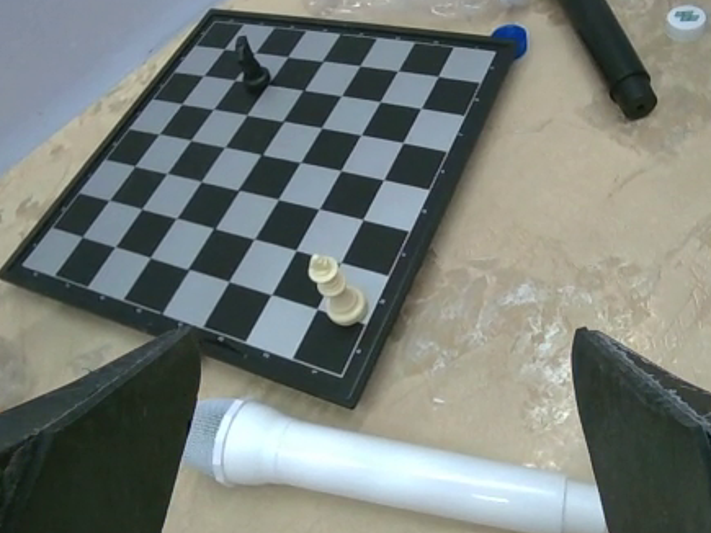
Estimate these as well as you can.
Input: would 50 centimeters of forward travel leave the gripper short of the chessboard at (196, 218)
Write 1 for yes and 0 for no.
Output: 0
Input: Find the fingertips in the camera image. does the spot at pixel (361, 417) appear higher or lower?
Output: lower
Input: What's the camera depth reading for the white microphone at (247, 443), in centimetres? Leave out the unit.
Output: 34.2
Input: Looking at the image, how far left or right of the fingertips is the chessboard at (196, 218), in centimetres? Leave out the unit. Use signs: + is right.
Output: -15.5
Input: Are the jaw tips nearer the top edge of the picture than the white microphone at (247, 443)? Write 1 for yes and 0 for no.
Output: 1
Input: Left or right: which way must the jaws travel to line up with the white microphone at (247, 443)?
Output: left
